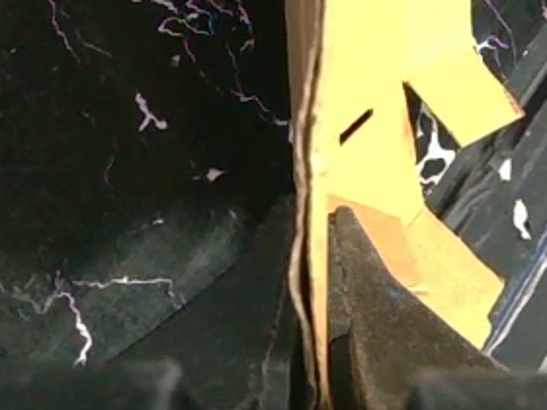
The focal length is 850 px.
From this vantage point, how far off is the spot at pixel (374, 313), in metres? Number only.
0.093
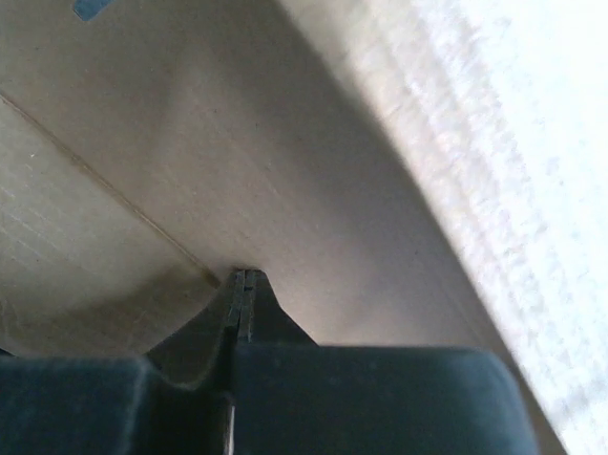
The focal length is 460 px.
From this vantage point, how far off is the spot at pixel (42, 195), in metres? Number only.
0.109
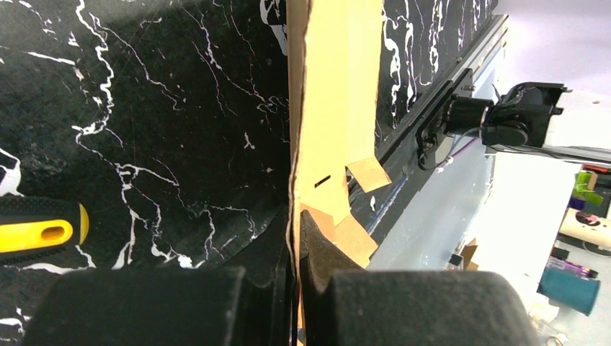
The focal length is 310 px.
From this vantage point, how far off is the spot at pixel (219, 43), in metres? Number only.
0.205
